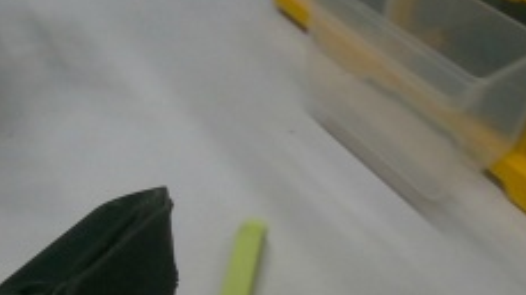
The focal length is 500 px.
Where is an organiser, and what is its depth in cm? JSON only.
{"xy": [431, 69], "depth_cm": 21.2}
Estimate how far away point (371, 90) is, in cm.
26.0
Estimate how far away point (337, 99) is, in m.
0.290
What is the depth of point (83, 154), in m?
0.289
